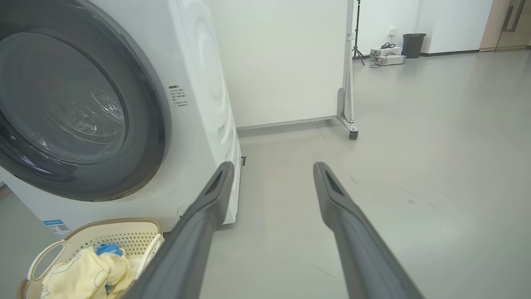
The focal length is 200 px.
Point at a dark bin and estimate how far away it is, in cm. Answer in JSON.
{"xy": [413, 40], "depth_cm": 232.5}
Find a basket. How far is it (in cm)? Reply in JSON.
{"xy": [133, 233], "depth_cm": 58.4}
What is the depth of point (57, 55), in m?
0.394
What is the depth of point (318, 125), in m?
1.258
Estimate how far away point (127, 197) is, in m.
0.558
